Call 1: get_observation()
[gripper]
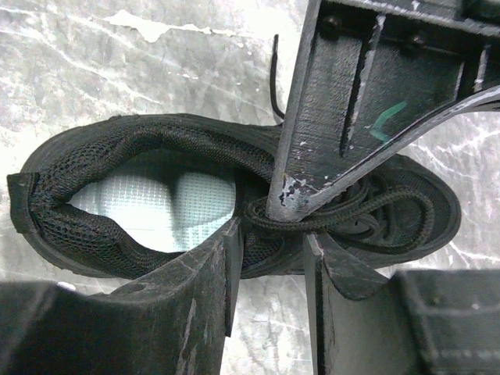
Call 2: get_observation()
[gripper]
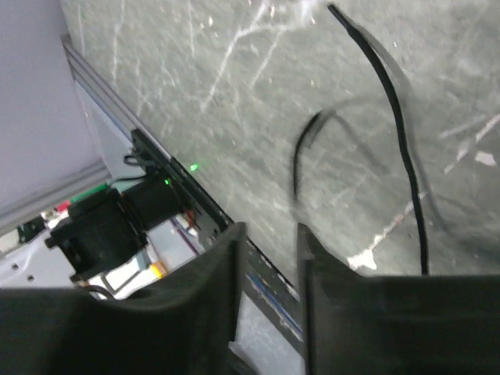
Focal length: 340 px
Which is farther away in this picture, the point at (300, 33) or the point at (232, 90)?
the point at (232, 90)
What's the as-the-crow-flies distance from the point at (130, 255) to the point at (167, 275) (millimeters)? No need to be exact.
349 mm
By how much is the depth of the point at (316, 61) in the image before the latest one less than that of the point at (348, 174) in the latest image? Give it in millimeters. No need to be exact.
104 mm
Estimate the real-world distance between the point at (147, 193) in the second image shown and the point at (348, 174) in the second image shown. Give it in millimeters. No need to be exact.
290 mm
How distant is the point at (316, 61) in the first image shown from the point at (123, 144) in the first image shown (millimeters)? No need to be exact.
79 mm
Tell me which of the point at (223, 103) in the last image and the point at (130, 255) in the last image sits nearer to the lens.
the point at (223, 103) in the last image
